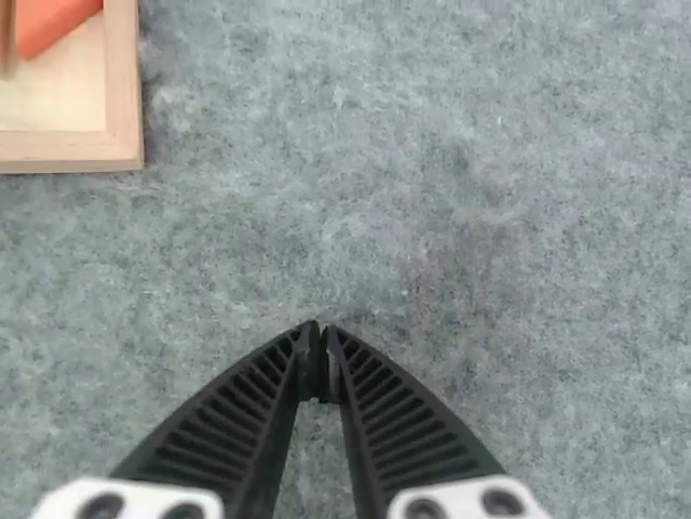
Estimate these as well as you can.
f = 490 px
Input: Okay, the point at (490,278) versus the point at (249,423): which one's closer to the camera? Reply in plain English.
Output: Comparing the point at (490,278) and the point at (249,423), the smaller distance from the camera belongs to the point at (249,423).
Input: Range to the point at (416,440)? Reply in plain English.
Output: The estimated depth of the point at (416,440) from the camera is 9.0 cm.
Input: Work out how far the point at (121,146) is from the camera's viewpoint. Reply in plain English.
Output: The point at (121,146) has a depth from the camera of 14.3 cm.
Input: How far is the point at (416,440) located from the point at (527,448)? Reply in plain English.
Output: Measured point to point, the point at (416,440) and the point at (527,448) are 8.7 cm apart.
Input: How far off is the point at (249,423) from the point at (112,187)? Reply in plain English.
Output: The direct distance between the point at (112,187) and the point at (249,423) works out to 9.2 cm.
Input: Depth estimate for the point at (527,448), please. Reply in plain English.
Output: The distance between the lens and the point at (527,448) is 16.0 cm.
